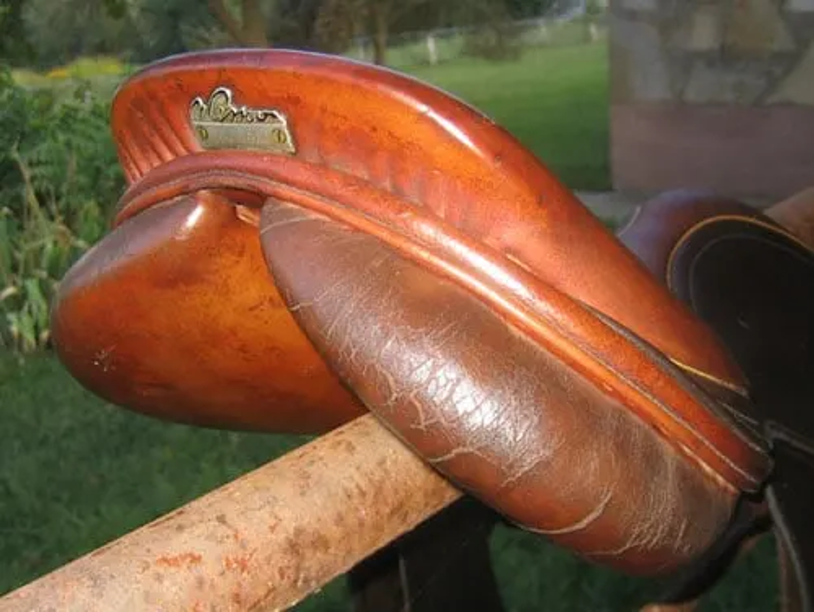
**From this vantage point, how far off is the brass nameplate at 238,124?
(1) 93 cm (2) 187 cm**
1

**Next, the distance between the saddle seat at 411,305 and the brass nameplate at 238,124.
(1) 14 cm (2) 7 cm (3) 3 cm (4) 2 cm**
1

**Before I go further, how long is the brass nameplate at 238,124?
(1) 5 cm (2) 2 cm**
1

